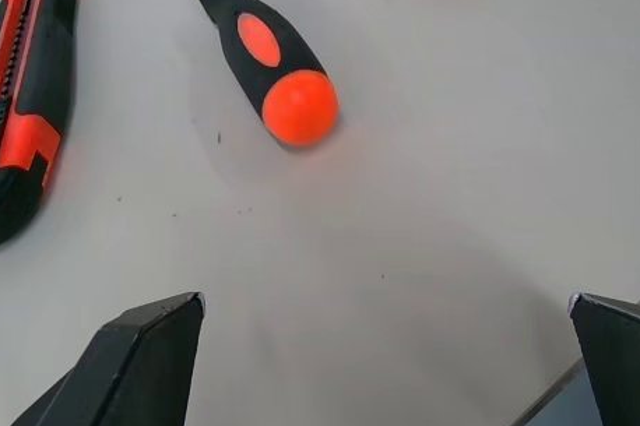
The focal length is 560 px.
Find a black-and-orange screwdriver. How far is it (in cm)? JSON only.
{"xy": [285, 84], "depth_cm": 14.5}
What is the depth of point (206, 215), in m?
0.15
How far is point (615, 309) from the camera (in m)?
0.09
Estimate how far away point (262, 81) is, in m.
0.15
